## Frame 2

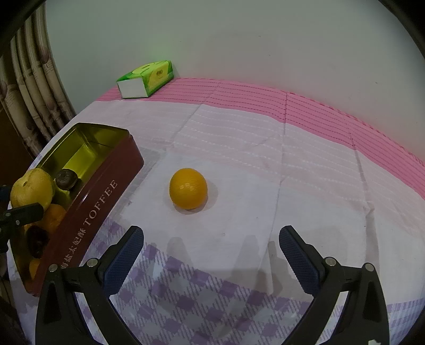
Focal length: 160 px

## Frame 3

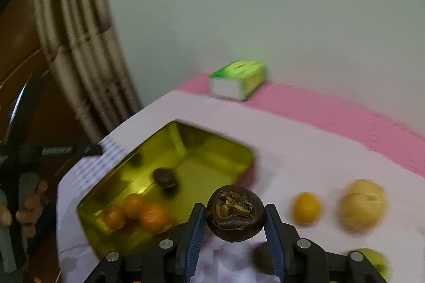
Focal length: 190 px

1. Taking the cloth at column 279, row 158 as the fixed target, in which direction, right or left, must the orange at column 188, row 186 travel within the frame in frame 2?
right
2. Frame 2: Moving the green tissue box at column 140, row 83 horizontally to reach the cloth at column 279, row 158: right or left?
right
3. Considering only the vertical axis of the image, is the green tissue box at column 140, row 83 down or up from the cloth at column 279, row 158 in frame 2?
up
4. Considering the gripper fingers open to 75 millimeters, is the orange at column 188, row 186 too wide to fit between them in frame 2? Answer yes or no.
no
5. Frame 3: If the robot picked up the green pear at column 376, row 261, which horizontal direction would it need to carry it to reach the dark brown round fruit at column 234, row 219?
left
